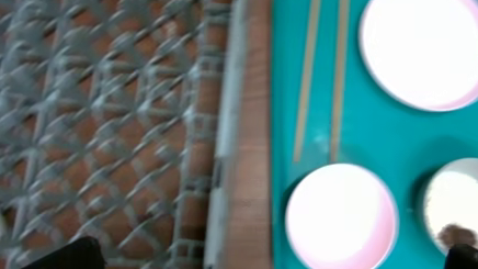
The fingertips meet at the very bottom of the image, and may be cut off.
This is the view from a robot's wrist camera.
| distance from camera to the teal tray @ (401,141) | 44.9 cm |
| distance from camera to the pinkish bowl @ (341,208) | 41.9 cm |
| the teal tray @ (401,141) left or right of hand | Right |
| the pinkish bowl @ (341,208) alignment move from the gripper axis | Right: 7.8 cm, then down: 19.3 cm |
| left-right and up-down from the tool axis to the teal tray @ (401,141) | Right: 15.9 cm, then down: 13.6 cm |
